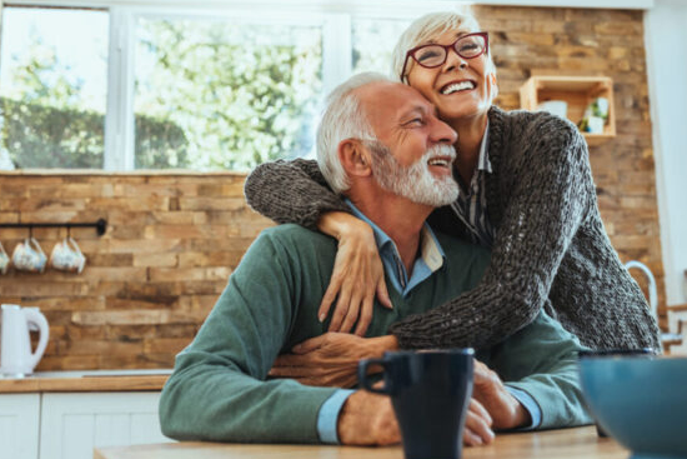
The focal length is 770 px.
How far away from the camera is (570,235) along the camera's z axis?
1.30 meters

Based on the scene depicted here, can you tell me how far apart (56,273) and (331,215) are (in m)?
2.37

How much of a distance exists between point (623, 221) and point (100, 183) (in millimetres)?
2484

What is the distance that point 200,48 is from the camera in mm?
3761

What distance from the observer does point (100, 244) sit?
342 cm

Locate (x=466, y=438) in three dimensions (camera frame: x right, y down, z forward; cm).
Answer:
(13, 21, 79)

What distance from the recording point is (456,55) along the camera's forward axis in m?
1.48

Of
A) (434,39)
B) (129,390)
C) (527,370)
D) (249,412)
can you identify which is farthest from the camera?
(129,390)

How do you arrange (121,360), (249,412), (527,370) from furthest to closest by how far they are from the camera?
(121,360) > (527,370) > (249,412)

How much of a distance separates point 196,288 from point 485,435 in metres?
2.75

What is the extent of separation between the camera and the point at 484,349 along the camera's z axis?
4.29ft

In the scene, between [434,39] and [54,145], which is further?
[54,145]

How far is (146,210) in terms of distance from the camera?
11.4 feet

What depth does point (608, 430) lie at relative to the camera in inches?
23.2

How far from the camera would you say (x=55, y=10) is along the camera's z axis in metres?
3.72

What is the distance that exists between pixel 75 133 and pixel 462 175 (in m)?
2.57

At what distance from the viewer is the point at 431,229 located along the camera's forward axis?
4.98ft

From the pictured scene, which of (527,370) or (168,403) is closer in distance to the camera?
(168,403)

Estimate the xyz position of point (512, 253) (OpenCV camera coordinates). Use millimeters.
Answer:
(271, 38, 1230)

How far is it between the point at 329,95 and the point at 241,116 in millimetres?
2281

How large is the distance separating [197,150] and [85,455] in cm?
157

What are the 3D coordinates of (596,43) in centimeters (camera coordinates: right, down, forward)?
(128, -94, 389)

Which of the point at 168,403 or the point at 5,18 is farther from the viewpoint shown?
the point at 5,18
